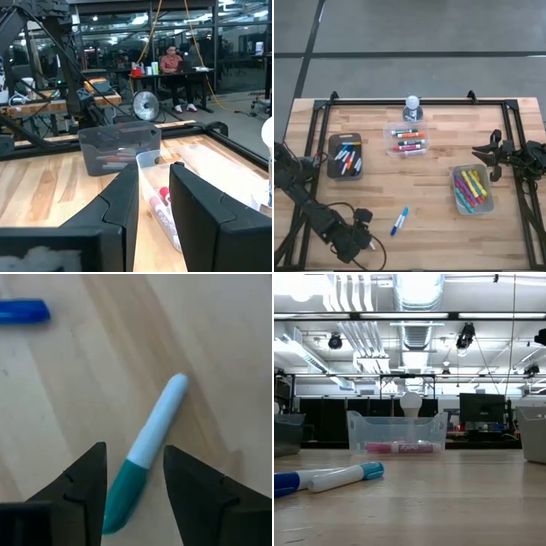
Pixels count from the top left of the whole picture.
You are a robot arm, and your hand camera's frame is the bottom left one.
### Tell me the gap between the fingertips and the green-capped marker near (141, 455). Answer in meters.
~0.014 m.

